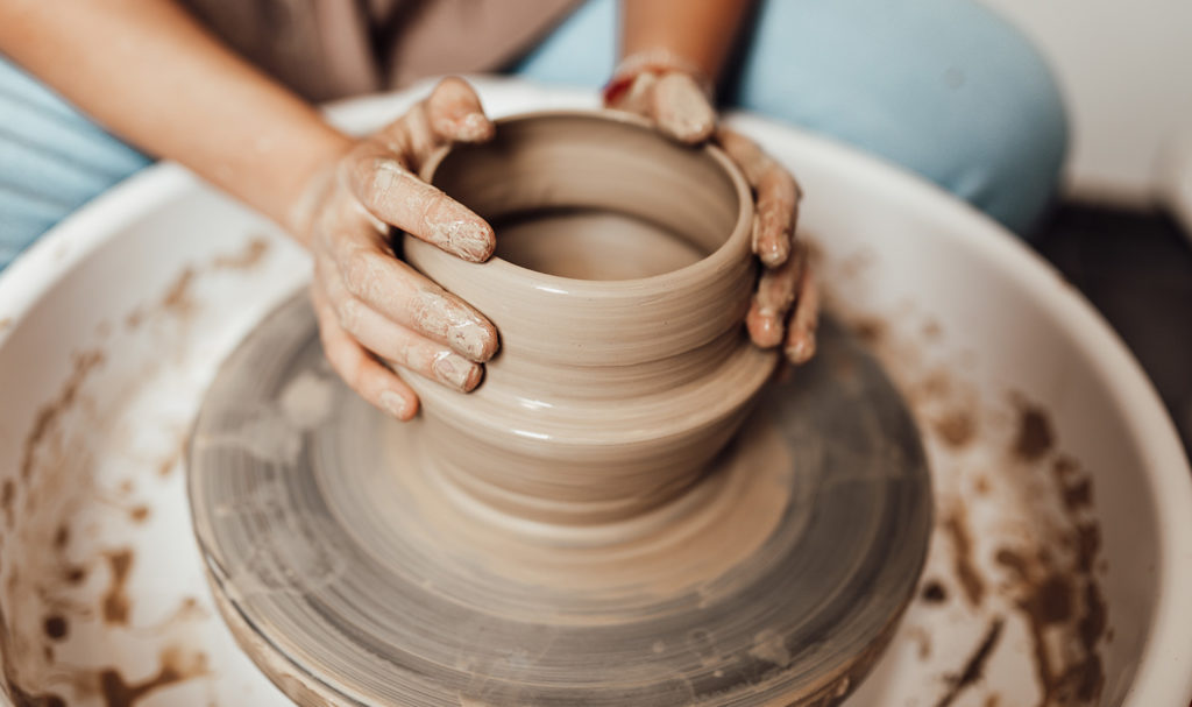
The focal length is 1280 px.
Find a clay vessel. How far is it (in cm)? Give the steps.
Position in the image: (597, 326)
Edges: (568, 523), (618, 115)
Span in the image = √((618 - 568)² + (523 - 115)²) = 411 px
True span ≈ 15.7 cm
Depth = focal length · true span / span in the image = 1280 · 15.7 / 411 = 48.9 cm
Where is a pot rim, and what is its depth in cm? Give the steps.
Position in the image: (633, 283)
Edges: (404, 233), (752, 231)
Span in the image = √((752 - 404)² + (233 - 231)²) = 348 px
True span ≈ 12.4 cm
Depth = focal length · true span / span in the image = 1280 · 12.4 / 348 = 45.6 cm
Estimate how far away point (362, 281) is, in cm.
48.7
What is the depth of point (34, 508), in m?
0.552
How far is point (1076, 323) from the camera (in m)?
0.587
